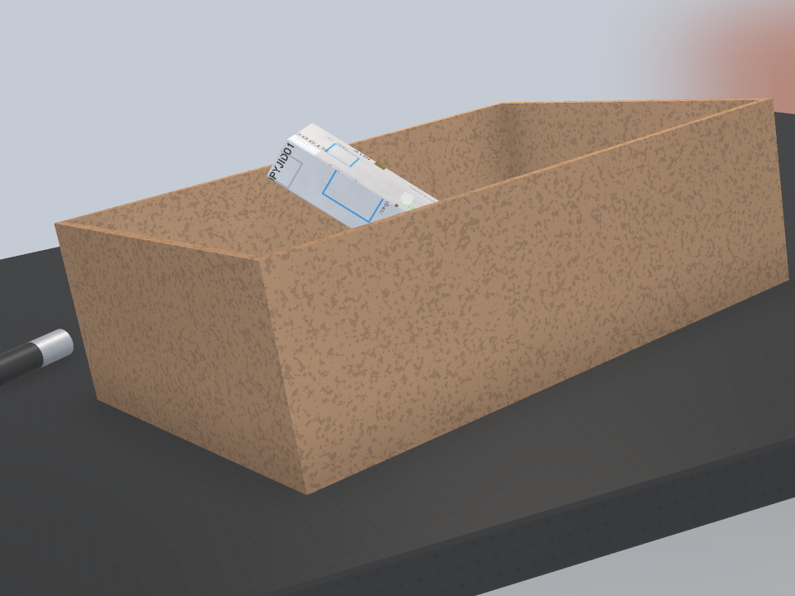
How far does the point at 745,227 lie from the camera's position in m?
0.79

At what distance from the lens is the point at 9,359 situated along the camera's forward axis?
35.06 inches

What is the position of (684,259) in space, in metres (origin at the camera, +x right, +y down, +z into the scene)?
(0.174, -0.023, 0.757)

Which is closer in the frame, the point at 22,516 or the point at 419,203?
the point at 22,516

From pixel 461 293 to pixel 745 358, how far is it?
0.17 m

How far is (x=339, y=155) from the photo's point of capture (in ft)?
2.53

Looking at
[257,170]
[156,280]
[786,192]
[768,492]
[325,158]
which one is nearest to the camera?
[768,492]

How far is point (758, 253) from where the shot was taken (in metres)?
0.80

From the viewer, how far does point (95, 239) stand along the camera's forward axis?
742 mm

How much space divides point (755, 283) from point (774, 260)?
0.02 metres

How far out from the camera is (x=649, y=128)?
87.1 centimetres

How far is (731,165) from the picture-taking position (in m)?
0.77

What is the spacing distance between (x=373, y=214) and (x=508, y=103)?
0.917 ft

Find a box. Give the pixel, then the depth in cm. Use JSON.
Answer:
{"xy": [342, 180], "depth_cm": 74.1}

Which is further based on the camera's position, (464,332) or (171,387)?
(171,387)

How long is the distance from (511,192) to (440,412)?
12.3 cm

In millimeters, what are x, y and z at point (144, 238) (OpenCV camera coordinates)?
(-139, -33, 687)

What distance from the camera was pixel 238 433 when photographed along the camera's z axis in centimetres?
65.8
